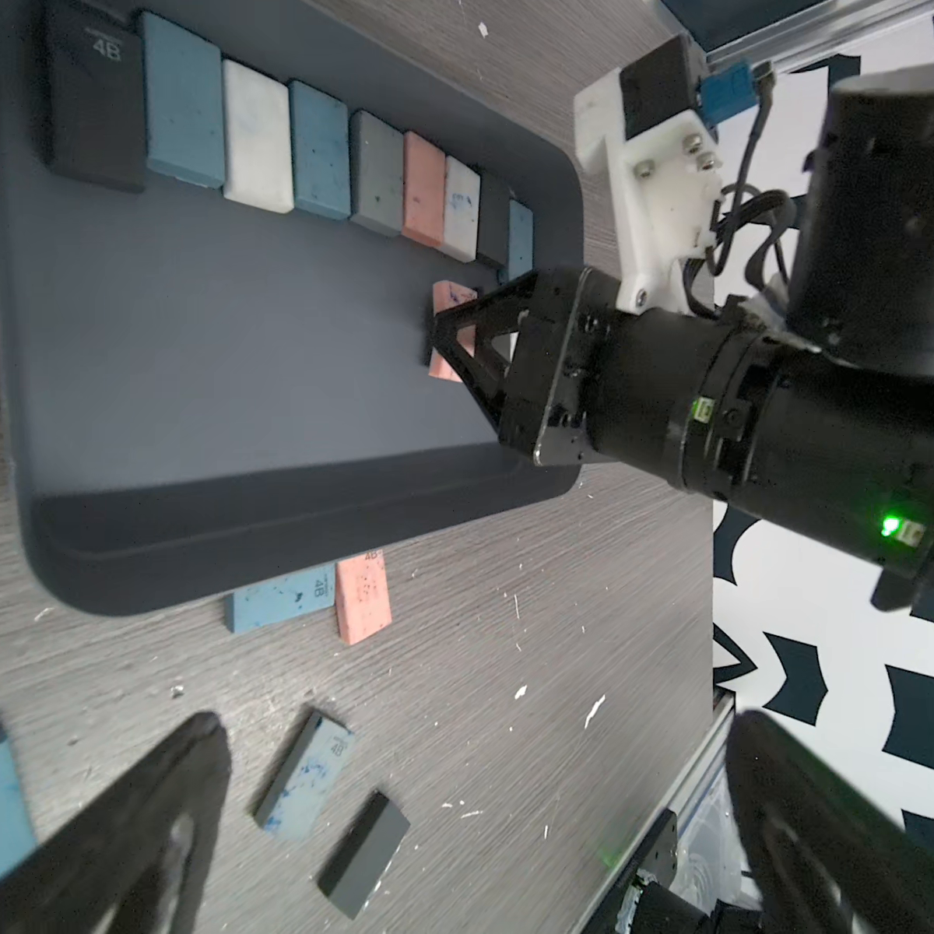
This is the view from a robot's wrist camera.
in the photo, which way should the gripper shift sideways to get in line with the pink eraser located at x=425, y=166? Left.
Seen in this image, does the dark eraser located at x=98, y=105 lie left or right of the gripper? Left.
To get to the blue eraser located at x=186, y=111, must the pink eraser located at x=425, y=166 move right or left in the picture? Left.
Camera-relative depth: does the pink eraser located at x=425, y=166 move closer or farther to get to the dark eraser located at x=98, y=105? Closer.
